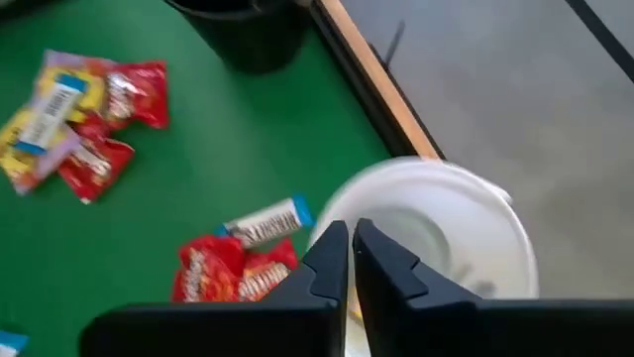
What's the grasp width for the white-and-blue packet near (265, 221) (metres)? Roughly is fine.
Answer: 0.03
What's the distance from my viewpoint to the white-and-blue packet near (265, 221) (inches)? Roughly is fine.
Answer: 13
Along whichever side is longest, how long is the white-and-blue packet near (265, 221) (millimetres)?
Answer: 77
